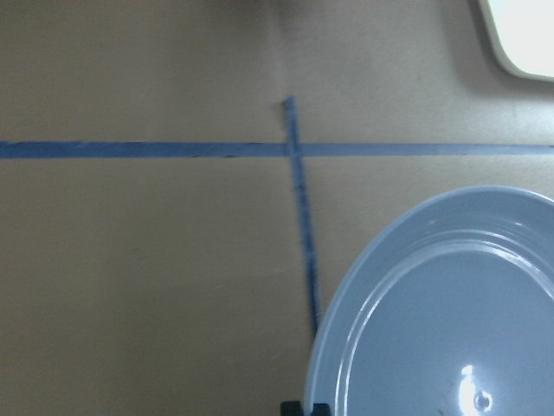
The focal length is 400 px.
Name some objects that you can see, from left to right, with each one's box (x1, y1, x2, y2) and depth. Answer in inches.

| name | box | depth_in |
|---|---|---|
| blue tape | [0, 141, 286, 159] | 8.4 |
| blue tape | [284, 97, 320, 335] | 10.9 |
| blue tape | [300, 143, 554, 157] | 11.2 |

